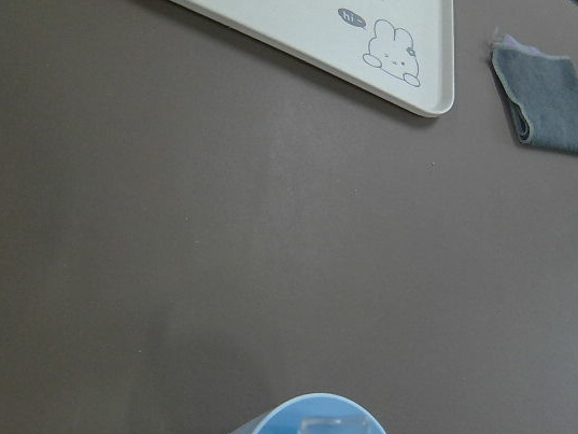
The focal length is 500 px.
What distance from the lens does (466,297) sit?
1.228ft

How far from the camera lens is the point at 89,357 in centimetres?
25.4

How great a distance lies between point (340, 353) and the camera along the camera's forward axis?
0.312 m

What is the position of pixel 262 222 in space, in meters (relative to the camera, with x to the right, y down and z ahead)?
(-0.017, 0.004, 0.326)

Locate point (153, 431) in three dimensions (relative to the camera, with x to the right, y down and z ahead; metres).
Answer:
(-0.069, 0.109, 0.252)

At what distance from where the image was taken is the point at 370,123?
1.323 ft

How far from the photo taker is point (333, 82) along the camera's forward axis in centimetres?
40.3

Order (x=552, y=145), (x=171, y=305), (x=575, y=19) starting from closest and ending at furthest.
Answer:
(x=171, y=305) < (x=552, y=145) < (x=575, y=19)

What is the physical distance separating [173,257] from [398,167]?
0.647 feet

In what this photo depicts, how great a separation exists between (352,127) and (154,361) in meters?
0.229

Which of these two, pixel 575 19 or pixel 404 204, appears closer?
pixel 404 204

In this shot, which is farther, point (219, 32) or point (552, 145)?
point (552, 145)

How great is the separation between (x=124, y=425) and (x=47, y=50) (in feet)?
0.733

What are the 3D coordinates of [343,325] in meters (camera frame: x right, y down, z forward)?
(0.036, 0.071, 0.321)

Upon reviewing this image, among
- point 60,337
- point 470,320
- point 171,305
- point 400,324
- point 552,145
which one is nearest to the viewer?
point 60,337

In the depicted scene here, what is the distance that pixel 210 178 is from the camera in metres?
0.323

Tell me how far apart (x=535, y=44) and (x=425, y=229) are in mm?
323

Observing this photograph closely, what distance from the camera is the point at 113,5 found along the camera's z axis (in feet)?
1.126

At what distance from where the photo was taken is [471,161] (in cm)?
43.9

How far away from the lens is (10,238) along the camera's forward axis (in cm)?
26.0

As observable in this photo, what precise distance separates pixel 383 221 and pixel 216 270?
0.446 ft

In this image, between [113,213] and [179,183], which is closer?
[113,213]

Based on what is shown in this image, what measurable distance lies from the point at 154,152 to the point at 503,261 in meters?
0.286
